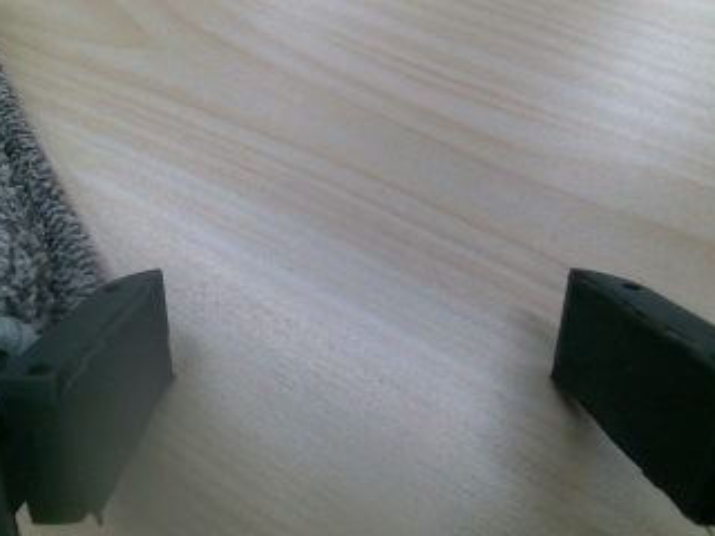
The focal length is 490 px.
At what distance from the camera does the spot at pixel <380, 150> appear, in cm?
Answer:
From the lens, the spot at pixel <380, 150> is about 12.9 centimeters away.
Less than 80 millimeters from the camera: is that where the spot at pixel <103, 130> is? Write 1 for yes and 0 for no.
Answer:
0
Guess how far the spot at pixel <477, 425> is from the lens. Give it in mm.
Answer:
From where the picture was taken, the spot at pixel <477, 425> is about 100 millimeters away.
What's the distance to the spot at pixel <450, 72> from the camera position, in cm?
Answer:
The camera sees the spot at pixel <450, 72> at a depth of 14.3 centimeters.
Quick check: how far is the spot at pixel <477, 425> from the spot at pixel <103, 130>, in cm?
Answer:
The estimated distance from the spot at pixel <103, 130> to the spot at pixel <477, 425> is 11.9 centimeters.
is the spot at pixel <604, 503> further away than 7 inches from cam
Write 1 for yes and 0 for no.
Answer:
0
